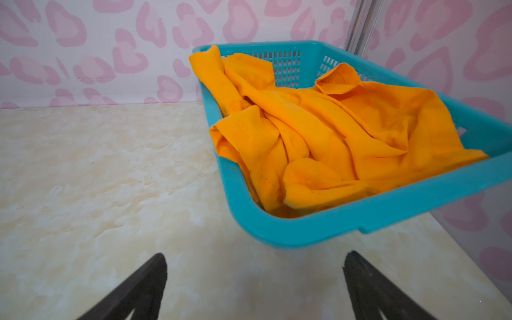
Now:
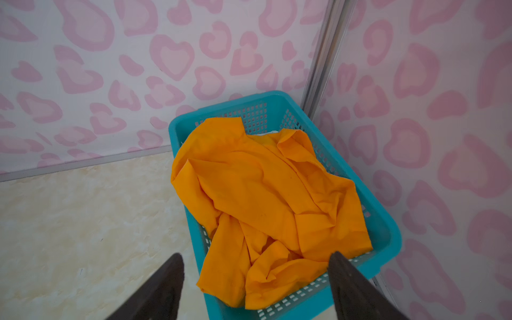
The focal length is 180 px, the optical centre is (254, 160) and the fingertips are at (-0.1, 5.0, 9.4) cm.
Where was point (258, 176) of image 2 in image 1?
[295, 100]
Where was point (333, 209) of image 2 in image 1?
[402, 134]
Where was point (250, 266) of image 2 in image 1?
[288, 163]
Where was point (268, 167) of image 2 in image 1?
[306, 96]
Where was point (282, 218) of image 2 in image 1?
[328, 138]
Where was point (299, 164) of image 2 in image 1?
[345, 96]
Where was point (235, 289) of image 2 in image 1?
[268, 185]
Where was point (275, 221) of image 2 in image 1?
[320, 135]
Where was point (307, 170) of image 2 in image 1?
[355, 105]
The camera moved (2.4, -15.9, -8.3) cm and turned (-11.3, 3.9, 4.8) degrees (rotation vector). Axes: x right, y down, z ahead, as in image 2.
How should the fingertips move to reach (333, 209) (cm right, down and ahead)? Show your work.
In image 1: (402, 134)
Lens distortion: small
With the camera's turn undone = (402, 134) rotated by (11.3, -3.9, -4.8) degrees = (386, 87)
Shift in y = 87 - 209 = -122 px
Pixels from centre = 87 - 160 = -73 px
Depth = (focal length * move down - pixels from centre * move ahead) / shift = (180 * (-15.9) - (-73) * (-8.3)) / (-122) = (-2862 - 605.9) / (-122) = -3467.9 / (-122) = 28.4 cm
Right of the camera: about 12.6 cm
Down from the camera: about 7.3 cm
From the fingertips = (right, down, depth) - fingertips = (12.6, 7.3, 28.4) - (-0.1, 5.0, 9.4) = (12.7, 2.3, 19.0) cm
Would closing now pinch that exact spot? no
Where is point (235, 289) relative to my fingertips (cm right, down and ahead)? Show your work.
In image 1: (268, 185)
Lens distortion: small
With the camera's turn undone = (268, 185) rotated by (11.3, -3.9, -4.8) degrees = (256, 149)
Shift in y = 149 - 289 = -140 px
Pixels from centre = 149 - 160 = -11 px
Depth = (focal length * move down - pixels from centre * move ahead) / shift = (180 * (-15.9) - (-11) * (-8.3)) / (-140) = (-2862 - 91.3) / (-140) = -2953.3 / (-140) = 21.1 cm
Right of the camera: about -2.3 cm
Down from the camera: about 14.3 cm
From the fingertips = (right, down, depth) - fingertips = (-2.3, 14.3, 21.1) - (-0.1, 5.0, 9.4) = (-2.2, 9.3, 11.7) cm
Would closing now pinch that exact spot? no
